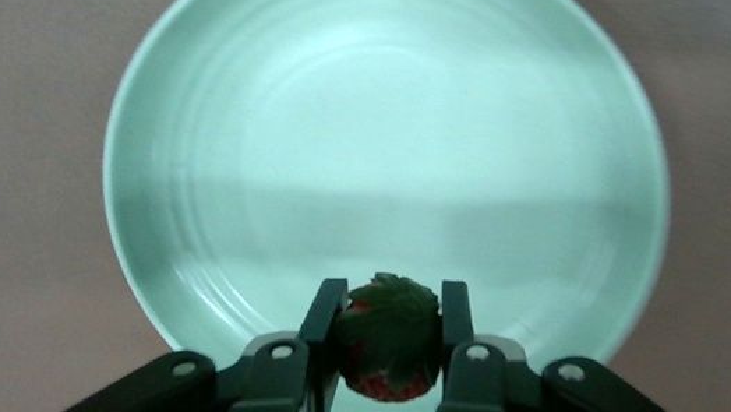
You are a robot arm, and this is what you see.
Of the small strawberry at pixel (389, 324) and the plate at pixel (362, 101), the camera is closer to the small strawberry.
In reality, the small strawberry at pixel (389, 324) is 2.6 centimeters wide.
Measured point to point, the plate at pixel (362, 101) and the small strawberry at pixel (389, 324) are 9.2 centimeters apart.
